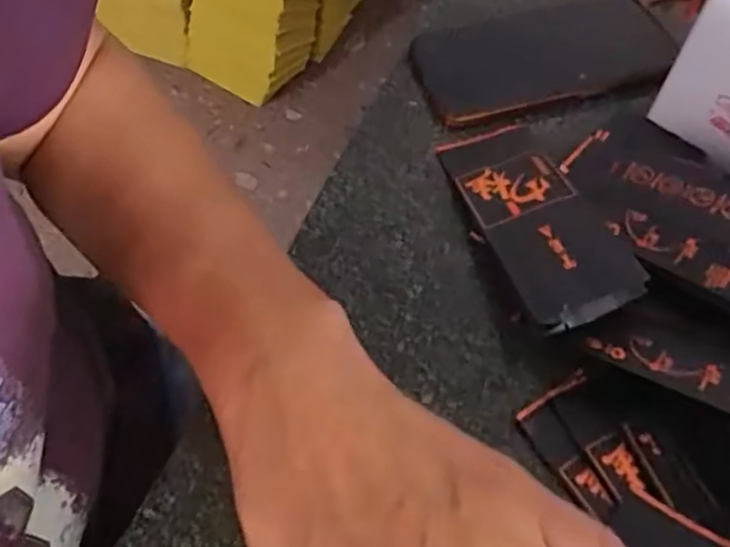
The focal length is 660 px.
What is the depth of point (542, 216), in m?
0.330
